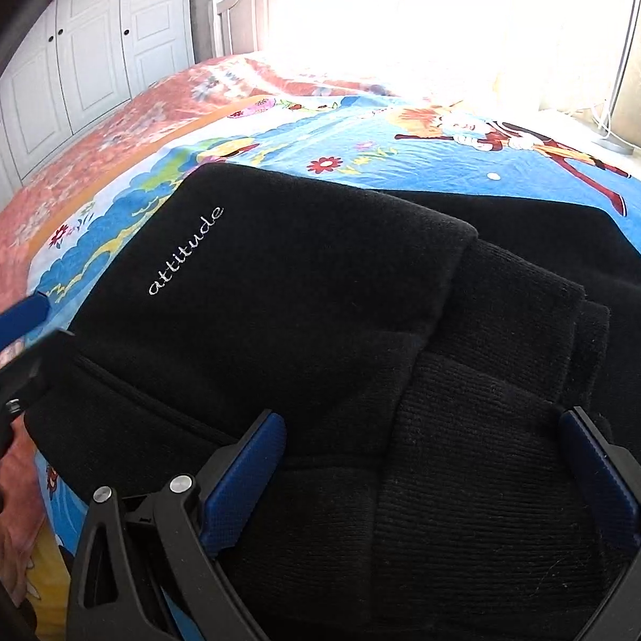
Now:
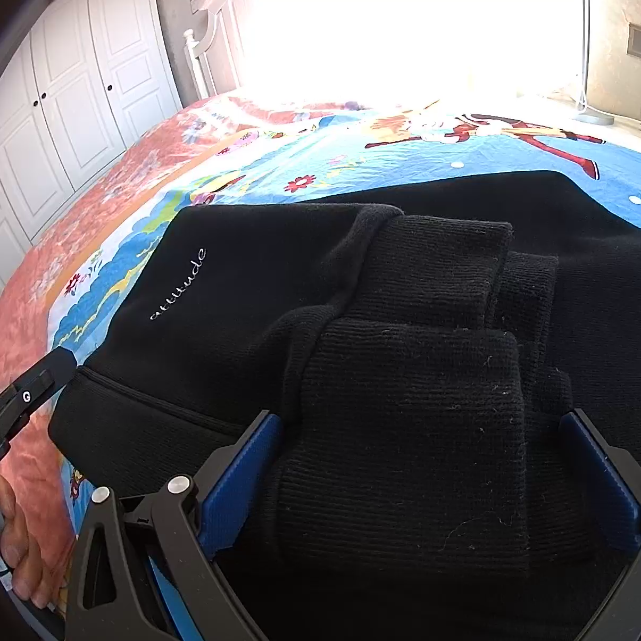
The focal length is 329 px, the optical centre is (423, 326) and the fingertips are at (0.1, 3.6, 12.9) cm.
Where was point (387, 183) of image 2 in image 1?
[424, 184]
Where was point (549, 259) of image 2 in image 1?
[603, 309]
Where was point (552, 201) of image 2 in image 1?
[597, 242]
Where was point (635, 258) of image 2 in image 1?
out of view
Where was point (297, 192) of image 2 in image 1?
[322, 174]
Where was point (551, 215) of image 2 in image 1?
[595, 253]
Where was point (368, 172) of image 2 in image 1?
[400, 166]
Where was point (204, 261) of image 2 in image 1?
[218, 222]
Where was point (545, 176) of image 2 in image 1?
[592, 214]
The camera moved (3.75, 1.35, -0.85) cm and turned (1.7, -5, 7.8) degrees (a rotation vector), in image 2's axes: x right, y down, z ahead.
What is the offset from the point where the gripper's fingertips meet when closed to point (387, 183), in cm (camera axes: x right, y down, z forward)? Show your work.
Match in image 1: (424, 184)
Lens distortion: small
Corrected for the turn = (424, 184) rotated by (-1.7, 5, -7.8) degrees = (434, 194)
Disparity in x = 434 - 387 = 47 px
Pixels from centre = 434 - 423 = 11 px
Depth = (focal length * move right - pixels from centre * move ahead) / disparity = (329 * 3.75 - 11 * (-0.85)) / 47 = (1233.75 - (-9.35)) / 47 = 1243.1 / 47 = 26.4 cm
Right of the camera ≈ -3.1 cm
Down from the camera ≈ -12.3 cm
Offset = (right, down, depth) - fingertips = (-3.1, -12.3, 26.4) - (0.1, 3.6, 12.9) = (-3.2, -15.9, 13.5) cm
Between the fingers? no
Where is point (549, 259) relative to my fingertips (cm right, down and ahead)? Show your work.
Match in image 1: (603, 309)
Lens distortion: too large to triangulate
Depth ≈ 14.5 cm
Right of the camera ≈ 6.0 cm
Down from the camera ≈ -3.2 cm
Offset = (right, down, depth) - fingertips = (6.0, -3.2, 14.5) - (0.1, 3.6, 12.9) = (5.9, -6.8, 1.6) cm
Between the fingers? no
